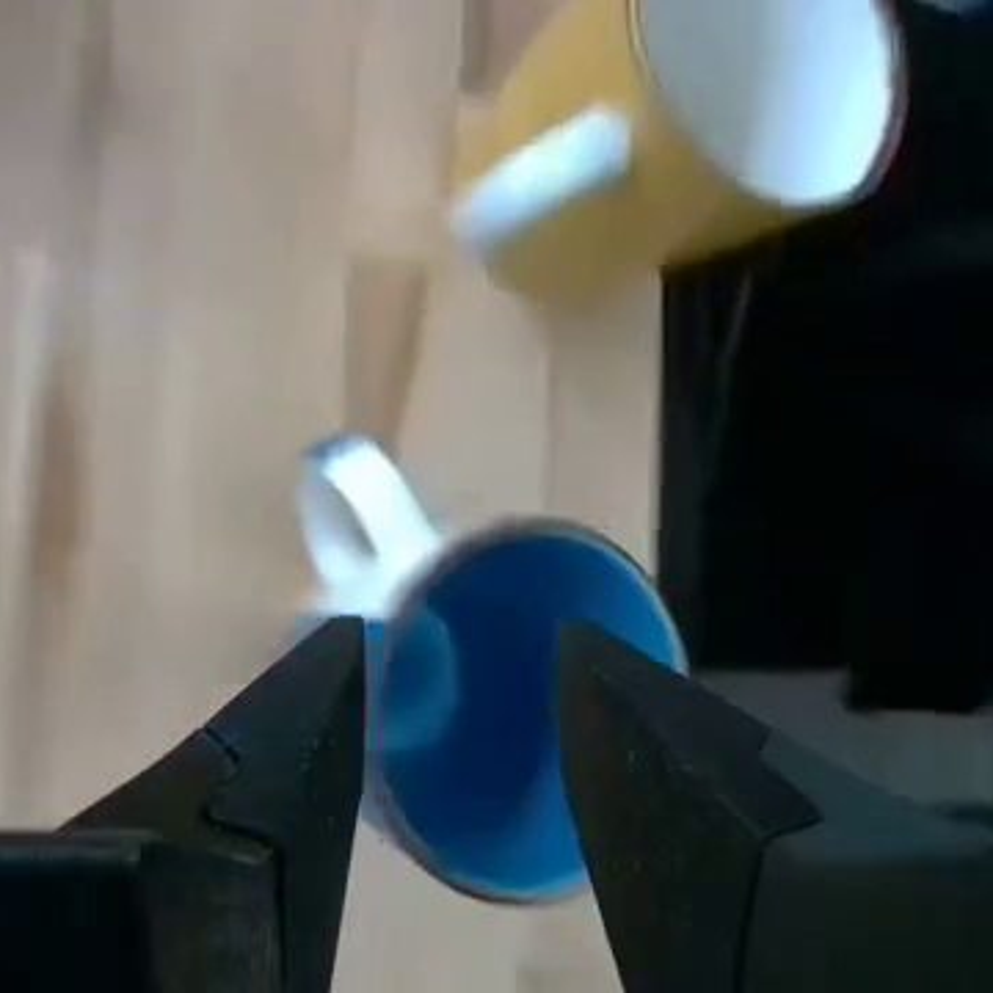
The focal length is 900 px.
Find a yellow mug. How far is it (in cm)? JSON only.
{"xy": [674, 139], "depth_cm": 21.7}
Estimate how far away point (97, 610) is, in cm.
26.5
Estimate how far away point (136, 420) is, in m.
0.27
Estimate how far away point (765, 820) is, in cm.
6.1
